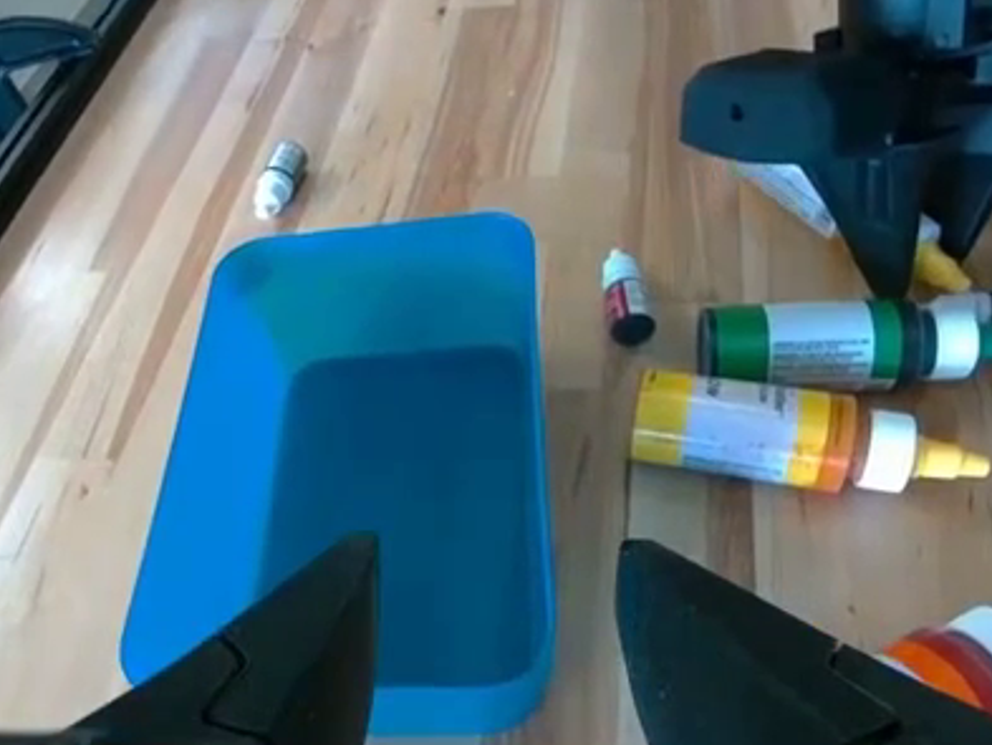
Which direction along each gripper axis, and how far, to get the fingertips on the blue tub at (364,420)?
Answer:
4.3 cm left, 5.7 cm down and 23.4 cm forward
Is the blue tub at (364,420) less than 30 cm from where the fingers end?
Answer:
yes
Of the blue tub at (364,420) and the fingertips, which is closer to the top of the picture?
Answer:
the blue tub at (364,420)
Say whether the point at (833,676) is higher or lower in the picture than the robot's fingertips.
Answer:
lower
